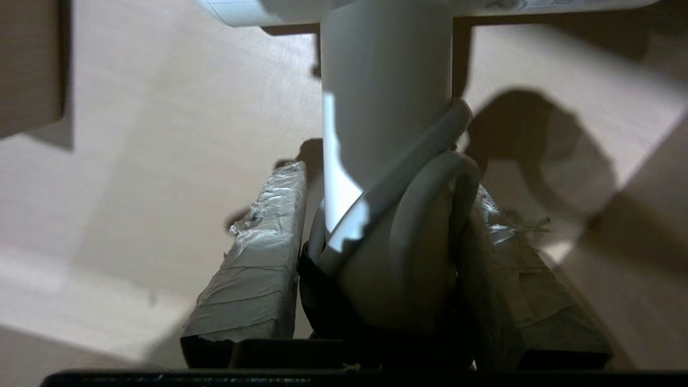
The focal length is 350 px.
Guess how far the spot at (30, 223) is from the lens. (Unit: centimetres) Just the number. 17.2
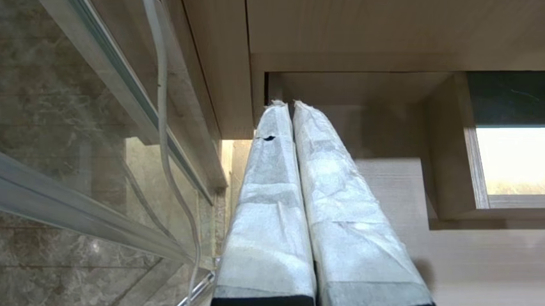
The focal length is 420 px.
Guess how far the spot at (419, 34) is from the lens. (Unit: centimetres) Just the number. 44.6
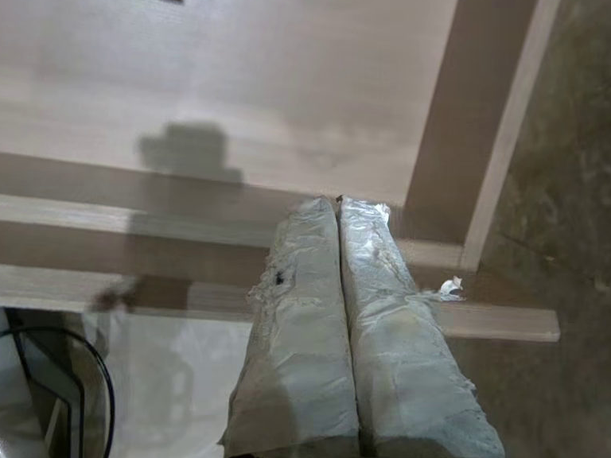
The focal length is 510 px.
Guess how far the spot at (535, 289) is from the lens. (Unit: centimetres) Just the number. 49.4
